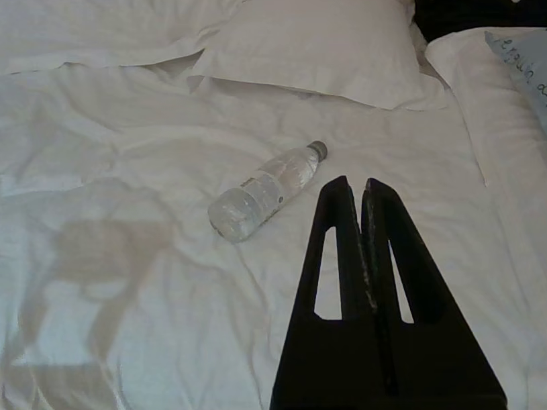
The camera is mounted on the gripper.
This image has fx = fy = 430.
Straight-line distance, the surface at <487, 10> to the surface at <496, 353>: 80.4 cm.
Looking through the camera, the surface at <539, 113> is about 52.4 cm away.
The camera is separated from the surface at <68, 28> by 93.8 cm.
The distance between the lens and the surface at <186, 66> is 92.9 cm.
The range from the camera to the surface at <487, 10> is 92.6 cm.
